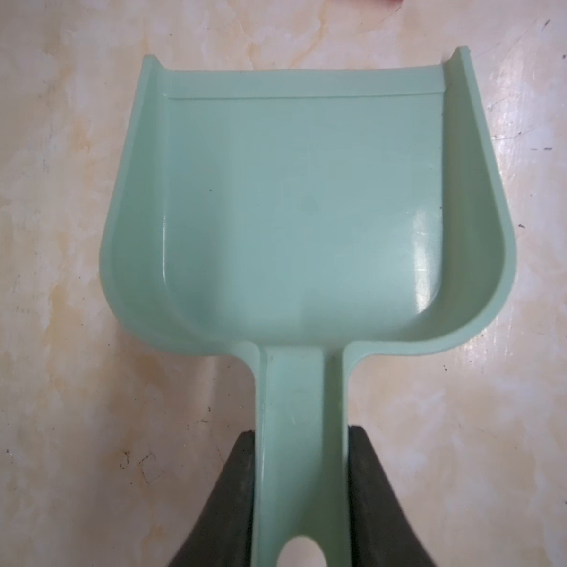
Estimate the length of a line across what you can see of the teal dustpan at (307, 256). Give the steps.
True size ≈ 16.2 cm
Edge pixels: (303, 70), (315, 540)
Size in pixels = √((315 - 303)² + (540 - 70)²) = 470 px
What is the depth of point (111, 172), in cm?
17.3
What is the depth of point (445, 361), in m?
0.149
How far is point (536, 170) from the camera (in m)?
0.143
